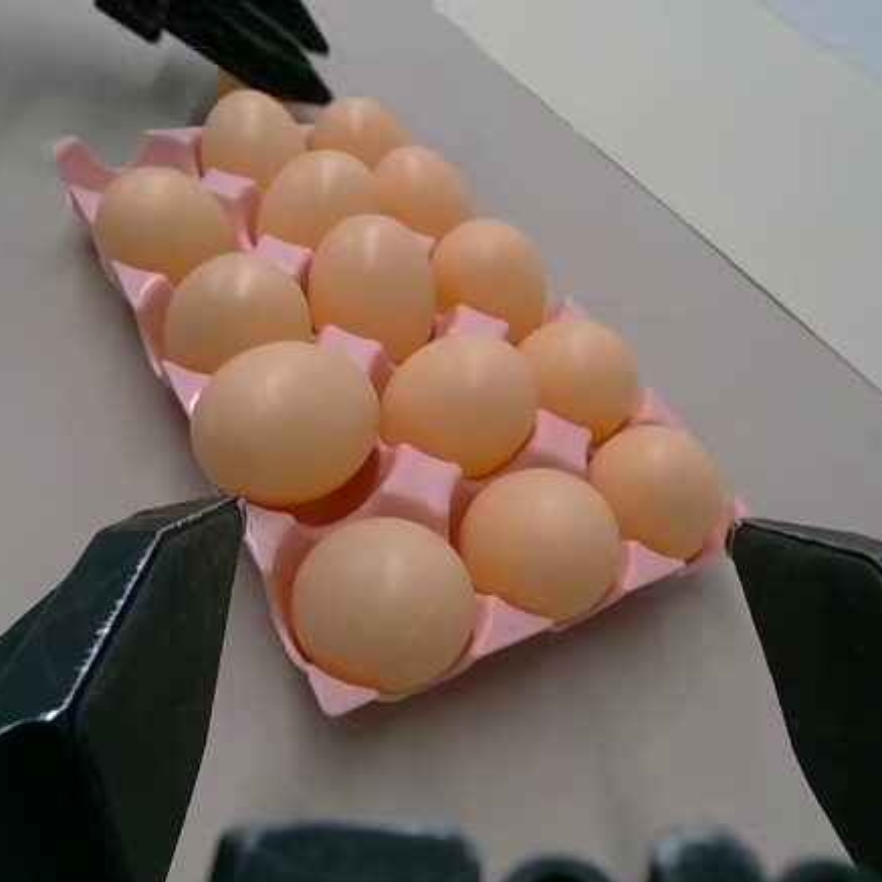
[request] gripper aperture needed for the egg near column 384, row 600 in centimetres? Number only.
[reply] 4.0
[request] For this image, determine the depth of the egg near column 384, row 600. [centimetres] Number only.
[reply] 16.9
